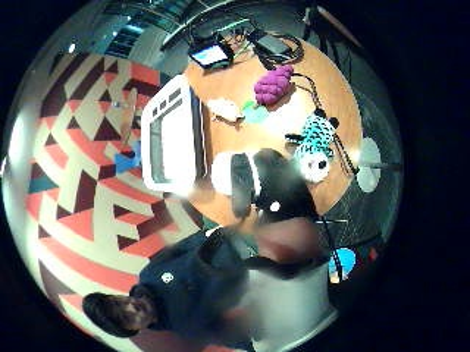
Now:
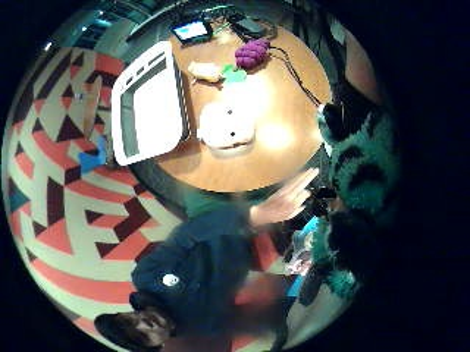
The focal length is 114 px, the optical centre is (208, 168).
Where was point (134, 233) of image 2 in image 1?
[154, 234]
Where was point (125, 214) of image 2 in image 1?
[150, 215]
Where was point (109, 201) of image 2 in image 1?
[138, 200]
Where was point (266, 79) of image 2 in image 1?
[288, 117]
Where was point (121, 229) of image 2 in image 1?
[143, 227]
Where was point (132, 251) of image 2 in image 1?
[149, 249]
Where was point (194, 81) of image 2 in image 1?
[214, 117]
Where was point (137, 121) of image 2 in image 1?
[164, 147]
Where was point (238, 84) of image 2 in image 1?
[258, 124]
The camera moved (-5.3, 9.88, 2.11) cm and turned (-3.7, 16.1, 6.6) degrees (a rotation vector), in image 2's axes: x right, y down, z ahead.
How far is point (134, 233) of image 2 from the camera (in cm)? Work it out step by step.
Match in image 1: (154, 234)
Lens distortion: too large to triangulate
Estimated depth ≈ 101.1 cm
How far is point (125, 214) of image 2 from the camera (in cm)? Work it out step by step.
Match in image 1: (150, 215)
Lens distortion: too large to triangulate
Estimated depth ≈ 119.7 cm
